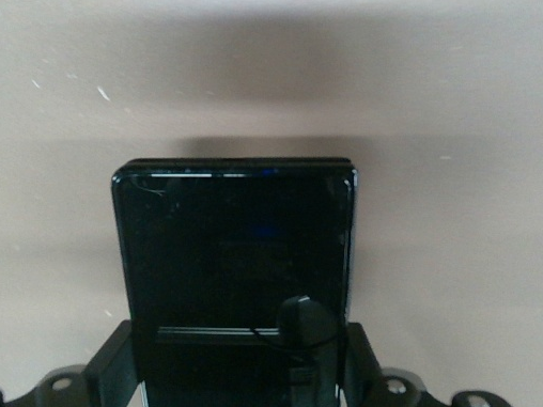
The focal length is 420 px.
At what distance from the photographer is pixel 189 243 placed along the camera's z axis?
12.6 centimetres

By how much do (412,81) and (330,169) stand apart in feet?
0.201

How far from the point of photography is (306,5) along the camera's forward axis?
5.64 inches

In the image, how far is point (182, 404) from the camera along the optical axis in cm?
14.7

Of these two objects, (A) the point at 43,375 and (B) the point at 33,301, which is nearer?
(B) the point at 33,301

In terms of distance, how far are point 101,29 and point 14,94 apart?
0.048 metres

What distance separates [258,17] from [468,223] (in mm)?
120

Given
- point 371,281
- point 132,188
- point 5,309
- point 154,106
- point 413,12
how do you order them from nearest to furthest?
point 132,188
point 413,12
point 154,106
point 371,281
point 5,309

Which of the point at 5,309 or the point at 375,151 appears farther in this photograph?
the point at 5,309

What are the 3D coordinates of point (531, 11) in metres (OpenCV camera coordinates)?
(0.090, -0.066, 0.139)

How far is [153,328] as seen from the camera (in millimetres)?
137

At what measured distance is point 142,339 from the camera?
0.138m

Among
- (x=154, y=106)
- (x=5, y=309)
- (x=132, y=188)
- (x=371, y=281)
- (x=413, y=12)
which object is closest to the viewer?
(x=132, y=188)

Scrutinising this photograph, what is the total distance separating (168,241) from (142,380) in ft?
0.178

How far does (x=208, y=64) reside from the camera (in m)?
0.155

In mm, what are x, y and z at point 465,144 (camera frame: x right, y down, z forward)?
(76, -23, 161)

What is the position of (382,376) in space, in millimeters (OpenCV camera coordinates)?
(30, 47, 115)

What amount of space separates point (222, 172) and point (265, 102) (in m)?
0.053

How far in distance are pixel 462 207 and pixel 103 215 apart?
0.157m

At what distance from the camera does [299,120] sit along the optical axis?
16.2 centimetres

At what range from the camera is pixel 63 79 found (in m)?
0.162

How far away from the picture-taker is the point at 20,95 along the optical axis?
0.166 meters
